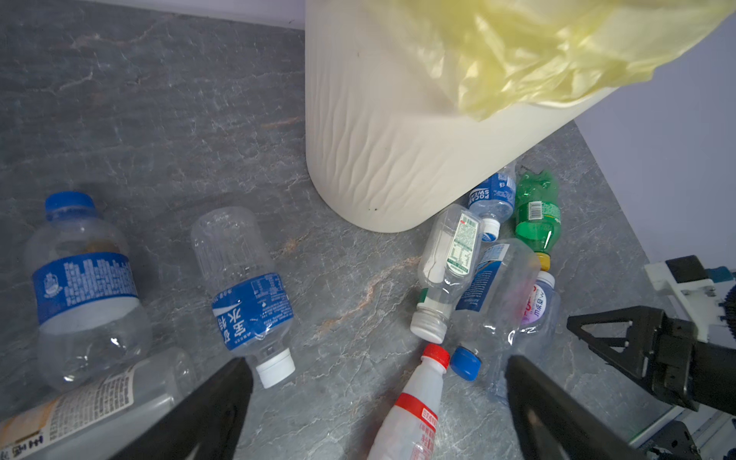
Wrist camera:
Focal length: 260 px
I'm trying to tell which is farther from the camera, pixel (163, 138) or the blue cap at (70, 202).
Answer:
pixel (163, 138)
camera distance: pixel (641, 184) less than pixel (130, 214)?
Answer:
no
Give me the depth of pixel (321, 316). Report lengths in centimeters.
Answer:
30.3cm
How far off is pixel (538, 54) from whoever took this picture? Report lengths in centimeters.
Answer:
10.7cm
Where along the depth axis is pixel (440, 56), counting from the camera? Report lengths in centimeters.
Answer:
11.5cm
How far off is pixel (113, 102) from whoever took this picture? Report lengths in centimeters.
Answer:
31.4cm
